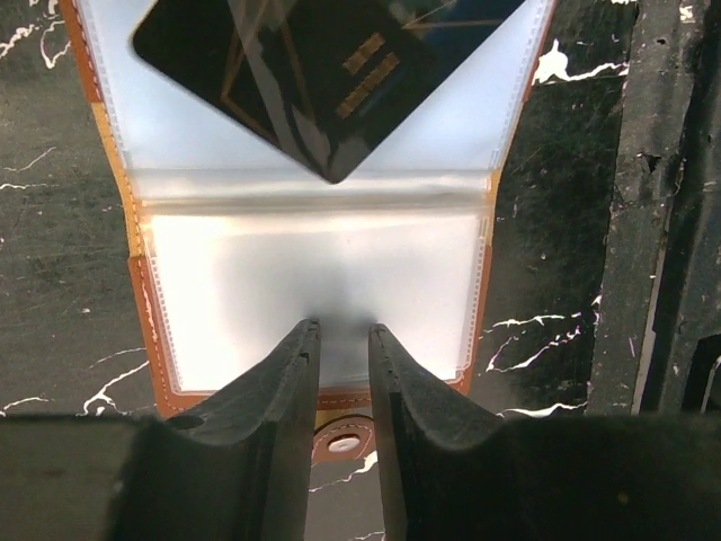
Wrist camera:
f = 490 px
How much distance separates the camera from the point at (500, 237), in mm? 152
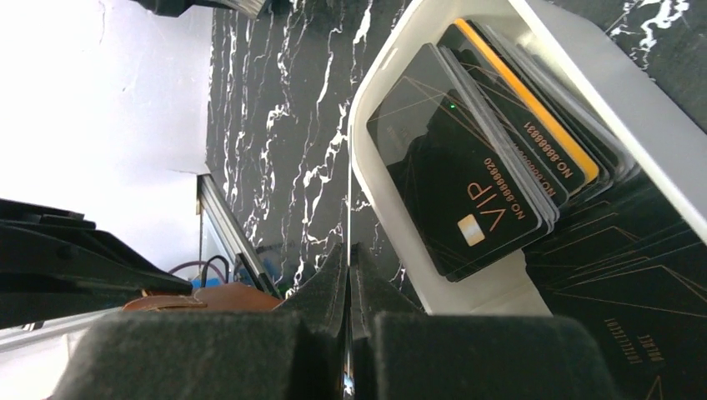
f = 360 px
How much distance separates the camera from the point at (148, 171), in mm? 655
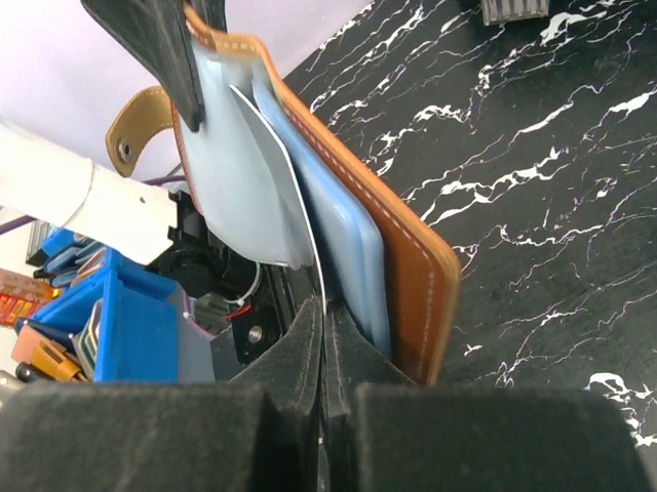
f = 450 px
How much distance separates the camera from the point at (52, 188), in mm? 363
